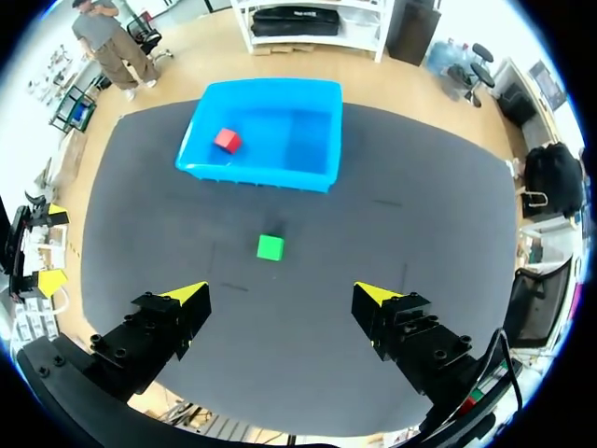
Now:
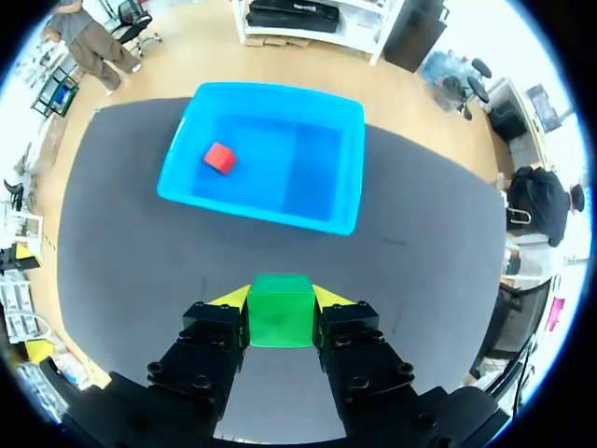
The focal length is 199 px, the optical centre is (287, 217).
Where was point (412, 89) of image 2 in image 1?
[420, 82]
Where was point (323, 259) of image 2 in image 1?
[319, 219]
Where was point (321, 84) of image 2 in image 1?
hidden
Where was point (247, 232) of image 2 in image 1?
[251, 199]
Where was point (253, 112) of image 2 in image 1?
[254, 103]
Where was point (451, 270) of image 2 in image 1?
[455, 235]
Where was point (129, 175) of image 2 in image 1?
[152, 164]
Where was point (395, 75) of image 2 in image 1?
[401, 70]
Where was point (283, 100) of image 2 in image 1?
[275, 89]
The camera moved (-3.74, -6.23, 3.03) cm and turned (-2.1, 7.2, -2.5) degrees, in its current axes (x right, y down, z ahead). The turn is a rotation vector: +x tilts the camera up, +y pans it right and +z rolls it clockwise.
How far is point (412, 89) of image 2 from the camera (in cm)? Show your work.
In image 1: (420, 82)
Lens distortion: too large to triangulate
Depth ≈ 111.3 cm
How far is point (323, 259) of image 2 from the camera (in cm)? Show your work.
In image 1: (319, 219)
Lens distortion: small
Corrected for the turn = (319, 219) rotated by (2.1, -7.2, 2.5) degrees = (294, 213)
Disparity in y = 213 − 259 = -46 px
Pixels from centre = 213 − 217 = -4 px
Depth = (focal length × move down − pixels from centre × move ahead) ÷ disparity = (199 × (-6.23) − (-4) × 3.03) ÷ (-46) = (-1239.77 − (-12.12)) ÷ (-46) = -1227.65 ÷ (-46) = 26.7 cm
